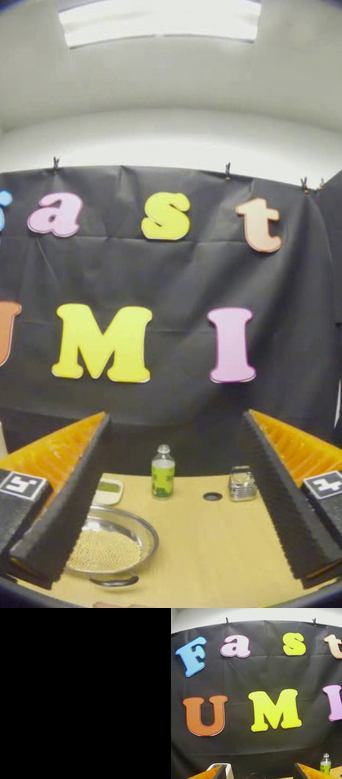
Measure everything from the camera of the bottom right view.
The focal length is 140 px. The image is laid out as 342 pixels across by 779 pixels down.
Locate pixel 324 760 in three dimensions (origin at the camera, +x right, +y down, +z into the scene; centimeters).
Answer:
(33.4, 36.2, 54.0)

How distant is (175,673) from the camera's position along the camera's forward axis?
2.941 feet

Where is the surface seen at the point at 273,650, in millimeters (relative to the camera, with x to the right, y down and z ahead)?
(127, -371, 982)

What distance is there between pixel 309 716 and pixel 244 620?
43.82 inches

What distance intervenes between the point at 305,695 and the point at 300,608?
45.91 inches

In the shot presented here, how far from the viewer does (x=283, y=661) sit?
0.958 metres

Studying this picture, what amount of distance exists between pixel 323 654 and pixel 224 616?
3.518 ft

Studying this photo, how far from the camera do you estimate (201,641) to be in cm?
97.6

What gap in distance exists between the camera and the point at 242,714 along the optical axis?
2.806 feet

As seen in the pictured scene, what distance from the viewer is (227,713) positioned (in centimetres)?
85.4

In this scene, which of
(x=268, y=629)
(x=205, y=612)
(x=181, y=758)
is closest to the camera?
(x=181, y=758)

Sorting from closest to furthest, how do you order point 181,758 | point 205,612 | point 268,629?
point 181,758
point 268,629
point 205,612

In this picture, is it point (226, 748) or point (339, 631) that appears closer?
point (226, 748)

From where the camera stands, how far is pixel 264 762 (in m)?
0.783

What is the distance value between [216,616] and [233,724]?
130.6 centimetres

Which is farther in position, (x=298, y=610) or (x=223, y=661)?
(x=298, y=610)

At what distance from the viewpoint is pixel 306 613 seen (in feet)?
3.780

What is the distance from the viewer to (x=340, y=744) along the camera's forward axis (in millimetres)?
777

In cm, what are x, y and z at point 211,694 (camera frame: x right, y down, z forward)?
(-30.0, 0.7, 88.6)

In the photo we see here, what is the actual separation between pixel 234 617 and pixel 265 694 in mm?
986

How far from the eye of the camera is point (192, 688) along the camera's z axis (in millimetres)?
888

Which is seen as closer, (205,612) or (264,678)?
(264,678)

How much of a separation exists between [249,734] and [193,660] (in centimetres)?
73.1
